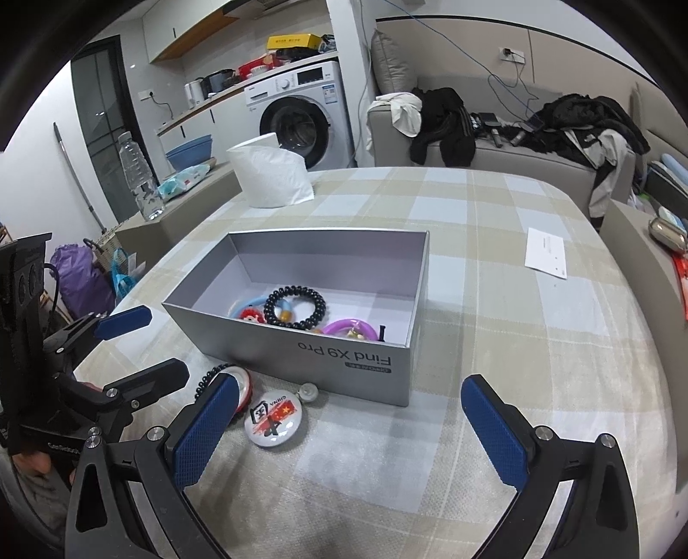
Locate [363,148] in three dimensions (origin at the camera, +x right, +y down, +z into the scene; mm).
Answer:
(64, -805, 1256)

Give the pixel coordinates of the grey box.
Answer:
(344, 357)

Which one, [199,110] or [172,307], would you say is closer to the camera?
[172,307]

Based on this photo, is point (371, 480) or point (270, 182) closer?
point (371, 480)

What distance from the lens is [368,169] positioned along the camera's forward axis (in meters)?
0.485

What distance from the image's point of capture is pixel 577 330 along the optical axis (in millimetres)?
157

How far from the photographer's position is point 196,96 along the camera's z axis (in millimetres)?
1226

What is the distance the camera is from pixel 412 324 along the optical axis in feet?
0.379

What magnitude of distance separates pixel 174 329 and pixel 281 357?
170mm

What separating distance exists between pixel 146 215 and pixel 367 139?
1069 mm

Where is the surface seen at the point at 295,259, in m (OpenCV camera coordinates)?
(-0.048, -0.034, 0.222)

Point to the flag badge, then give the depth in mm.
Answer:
(272, 417), 148 mm

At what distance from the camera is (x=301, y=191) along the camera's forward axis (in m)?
0.409

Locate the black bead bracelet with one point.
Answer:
(295, 308)

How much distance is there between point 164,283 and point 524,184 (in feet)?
1.966

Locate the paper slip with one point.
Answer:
[545,253]

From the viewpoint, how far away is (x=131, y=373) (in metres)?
0.196

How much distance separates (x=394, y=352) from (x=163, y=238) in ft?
1.762

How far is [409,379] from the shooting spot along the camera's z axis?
0.411 ft

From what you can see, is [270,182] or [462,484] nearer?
[462,484]

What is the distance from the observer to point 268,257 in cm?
23.1
